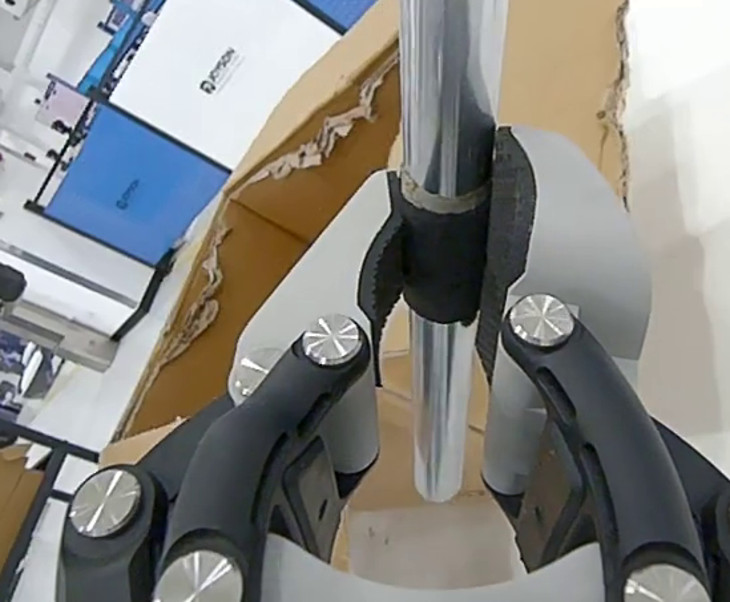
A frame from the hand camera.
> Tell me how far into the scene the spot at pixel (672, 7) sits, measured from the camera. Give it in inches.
The spot at pixel (672, 7) sits about 16.7 in away.
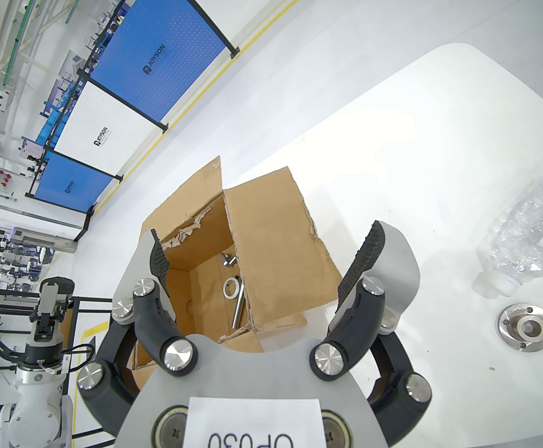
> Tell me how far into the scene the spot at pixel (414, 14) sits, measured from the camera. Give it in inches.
The spot at pixel (414, 14) sits about 43.1 in away.
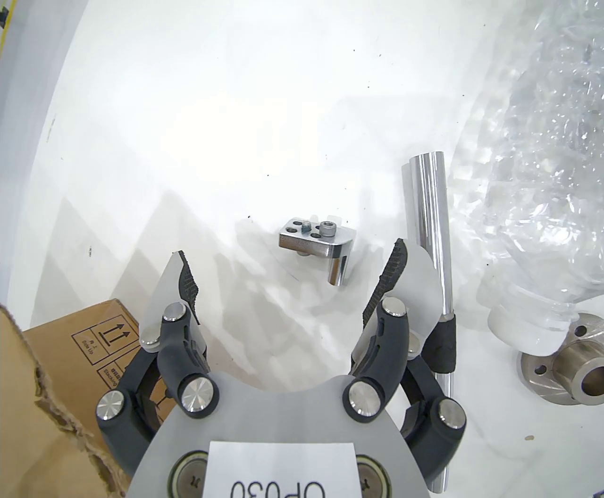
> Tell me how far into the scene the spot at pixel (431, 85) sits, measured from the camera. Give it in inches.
The spot at pixel (431, 85) sits about 4.4 in away.
